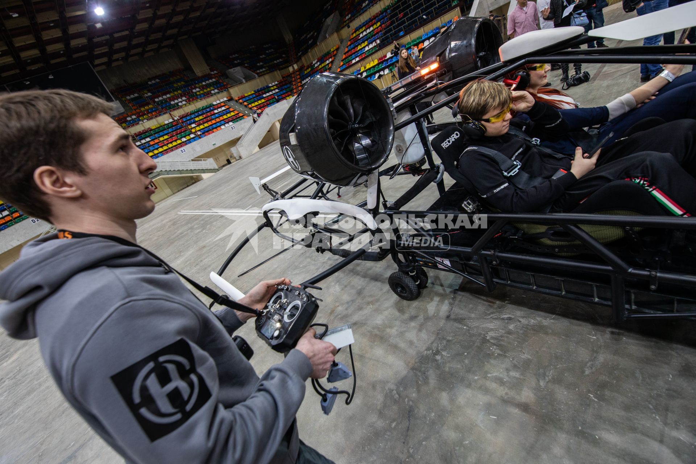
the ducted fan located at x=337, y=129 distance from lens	4.5 feet.
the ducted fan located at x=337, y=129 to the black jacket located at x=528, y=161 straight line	2.5 feet.
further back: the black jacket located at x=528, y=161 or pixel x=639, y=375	The black jacket located at x=528, y=161.
